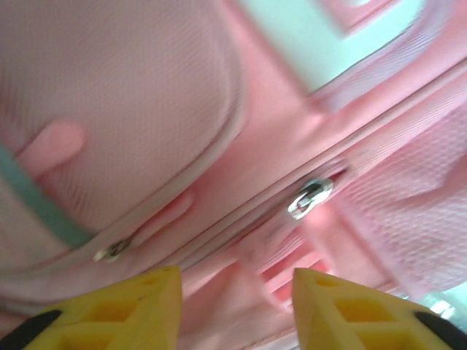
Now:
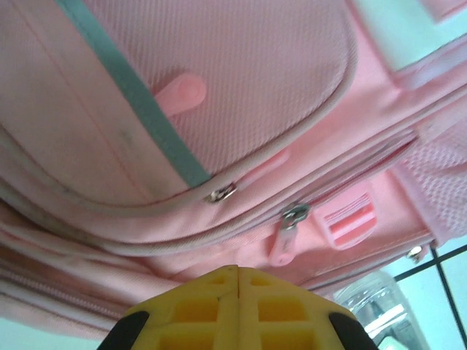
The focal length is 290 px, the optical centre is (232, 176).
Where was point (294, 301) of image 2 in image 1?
on the gripper
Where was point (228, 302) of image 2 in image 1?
on the gripper
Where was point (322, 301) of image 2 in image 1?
on the gripper
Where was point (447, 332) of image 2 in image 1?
out of view
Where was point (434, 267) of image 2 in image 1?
out of view
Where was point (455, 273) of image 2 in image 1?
out of view
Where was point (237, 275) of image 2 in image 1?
on the gripper
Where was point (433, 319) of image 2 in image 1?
out of view
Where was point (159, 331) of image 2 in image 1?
on the gripper
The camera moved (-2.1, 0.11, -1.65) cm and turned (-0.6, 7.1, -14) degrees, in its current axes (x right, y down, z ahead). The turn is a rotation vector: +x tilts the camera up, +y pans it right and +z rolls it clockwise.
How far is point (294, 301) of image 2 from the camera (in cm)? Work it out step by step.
Same point in image 1: it moves with the camera, so can't triangulate
Estimated depth: about 7.1 cm
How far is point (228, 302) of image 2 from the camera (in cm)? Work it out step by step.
Same point in image 1: it moves with the camera, so can't triangulate
Estimated depth: about 6.8 cm
